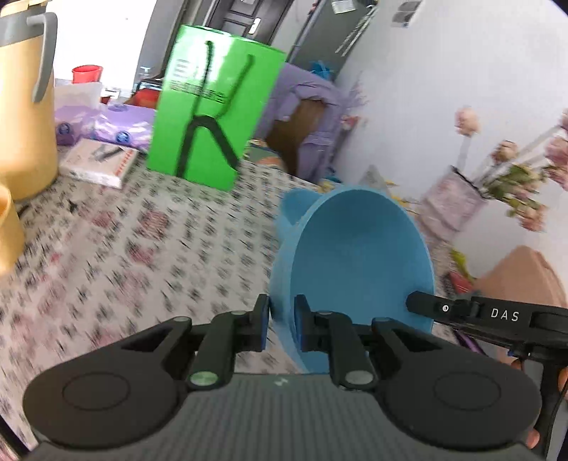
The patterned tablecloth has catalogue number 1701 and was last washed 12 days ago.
Operator: Quick one: depth of point <219, 286>? (in cm) Round it.
Robot: 35cm
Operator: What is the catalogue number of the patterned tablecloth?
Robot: The tablecloth's catalogue number is 1701.
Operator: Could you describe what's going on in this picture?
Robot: A black two-jawed gripper is at a light blue, rounded dish above a table with a patterned cloth. Around the table are a yellow container with a grey handle, a bright green item with black straps and some purple packaging. Pale flowers stand on the right, in front of a white wall.
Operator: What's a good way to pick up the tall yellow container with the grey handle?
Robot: By its handle, keeping it upright.
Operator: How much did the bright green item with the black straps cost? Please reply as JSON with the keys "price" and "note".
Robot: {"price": null, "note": "The photo doesn't show what it cost."}
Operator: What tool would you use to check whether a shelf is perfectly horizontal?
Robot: A spirit level.
Operator: The deep blue plastic bowl seen at <359, 262> nearer to the lens than point <371, 34>? Answer yes or no.
Robot: yes
